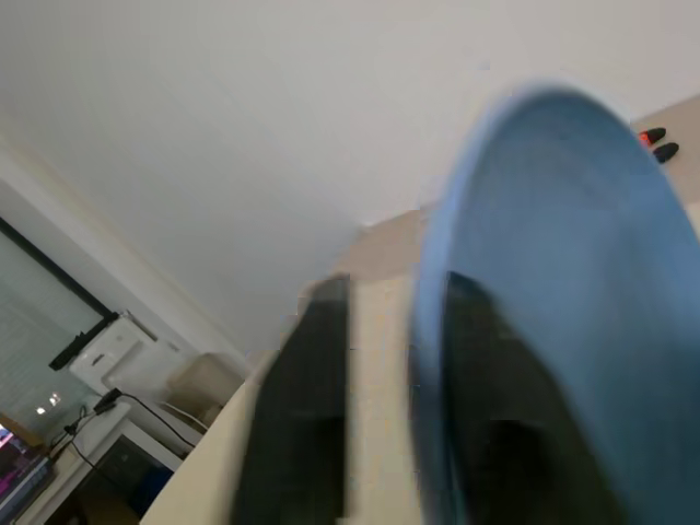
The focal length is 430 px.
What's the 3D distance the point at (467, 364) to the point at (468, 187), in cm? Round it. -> About 5 centimeters
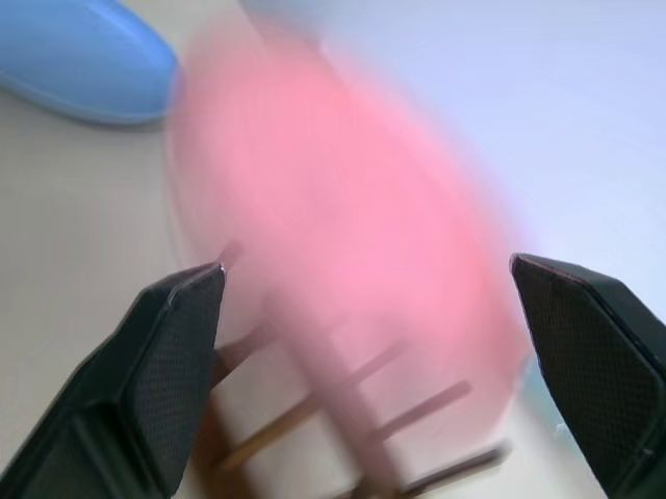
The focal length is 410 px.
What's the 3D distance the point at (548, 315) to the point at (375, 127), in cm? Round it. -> About 18 centimeters
